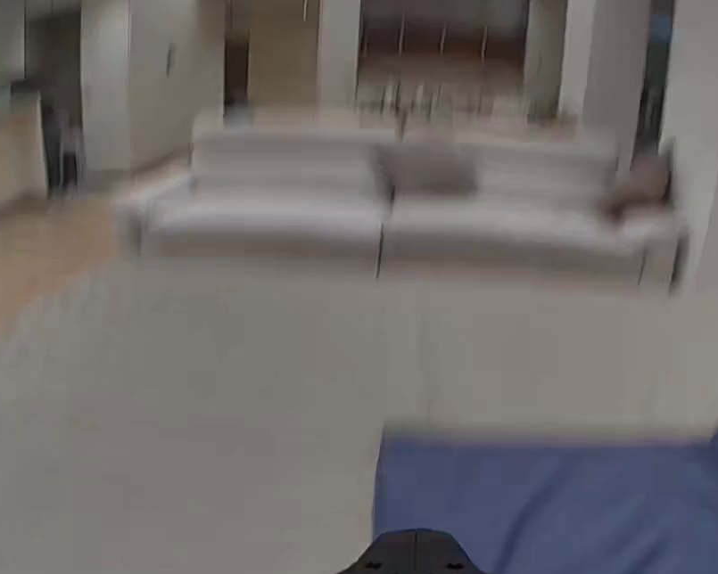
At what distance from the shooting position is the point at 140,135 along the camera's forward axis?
4.847m

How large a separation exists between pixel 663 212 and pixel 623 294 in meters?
1.323

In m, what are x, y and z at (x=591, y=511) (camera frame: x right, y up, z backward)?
(0.262, -0.256, -0.497)

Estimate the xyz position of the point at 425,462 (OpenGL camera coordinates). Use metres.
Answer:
(0.079, -0.216, -0.594)

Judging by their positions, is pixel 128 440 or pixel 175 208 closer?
pixel 128 440

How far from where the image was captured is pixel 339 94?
5822 millimetres

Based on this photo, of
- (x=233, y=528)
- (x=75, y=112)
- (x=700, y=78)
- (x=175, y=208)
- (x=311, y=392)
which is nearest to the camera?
(x=233, y=528)

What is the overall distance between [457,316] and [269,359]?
1.280ft

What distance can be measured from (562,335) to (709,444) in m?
0.385

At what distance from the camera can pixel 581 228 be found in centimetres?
214.0

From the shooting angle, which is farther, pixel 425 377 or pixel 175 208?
pixel 175 208

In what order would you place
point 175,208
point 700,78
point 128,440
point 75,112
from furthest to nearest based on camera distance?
point 75,112 > point 175,208 > point 700,78 > point 128,440

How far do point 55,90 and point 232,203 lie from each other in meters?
4.077

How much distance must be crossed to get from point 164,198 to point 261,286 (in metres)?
1.575

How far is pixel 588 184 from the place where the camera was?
2.456m

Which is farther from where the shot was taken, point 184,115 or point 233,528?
point 184,115

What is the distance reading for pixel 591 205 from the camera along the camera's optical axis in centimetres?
240.9

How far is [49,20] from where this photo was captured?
451.7 cm

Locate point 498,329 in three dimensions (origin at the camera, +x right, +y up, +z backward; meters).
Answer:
(0.267, -0.081, -0.948)

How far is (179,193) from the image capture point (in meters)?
2.616

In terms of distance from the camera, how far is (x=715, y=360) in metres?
0.818

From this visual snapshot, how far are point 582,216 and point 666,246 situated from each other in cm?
52.9

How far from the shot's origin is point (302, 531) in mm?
493
